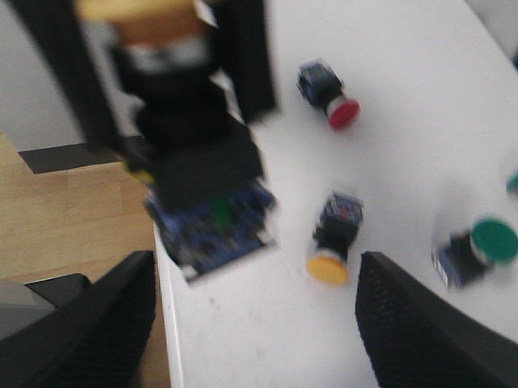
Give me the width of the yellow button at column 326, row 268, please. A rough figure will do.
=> 0.04 m.
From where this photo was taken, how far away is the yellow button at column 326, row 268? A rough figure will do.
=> 0.36 m.
